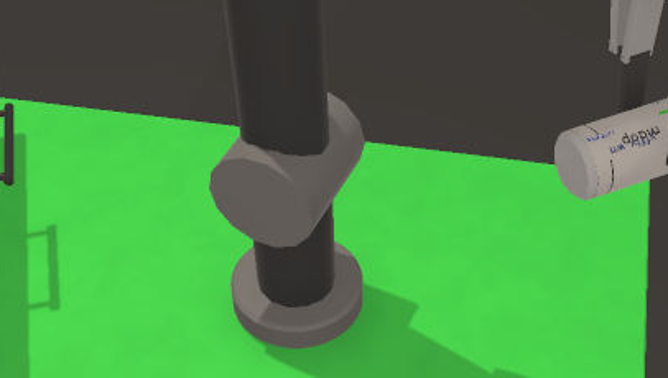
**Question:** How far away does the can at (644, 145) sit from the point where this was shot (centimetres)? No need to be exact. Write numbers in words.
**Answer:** seventy-four centimetres

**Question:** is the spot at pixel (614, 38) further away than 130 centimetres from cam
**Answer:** no

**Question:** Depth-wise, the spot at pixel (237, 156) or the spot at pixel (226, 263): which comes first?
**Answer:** the spot at pixel (237, 156)

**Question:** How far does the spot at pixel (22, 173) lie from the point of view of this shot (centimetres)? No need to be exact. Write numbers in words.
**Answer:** one hundred twenty-six centimetres

